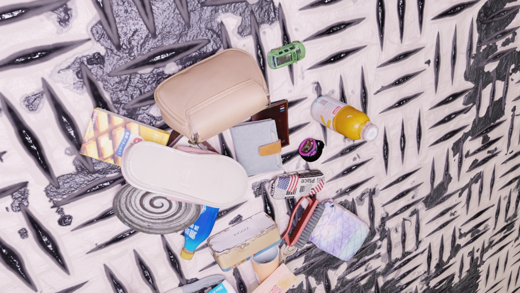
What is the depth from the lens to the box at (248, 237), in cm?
91.5
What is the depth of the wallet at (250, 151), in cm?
83.9
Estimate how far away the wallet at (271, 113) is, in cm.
86.6
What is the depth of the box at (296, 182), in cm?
95.9
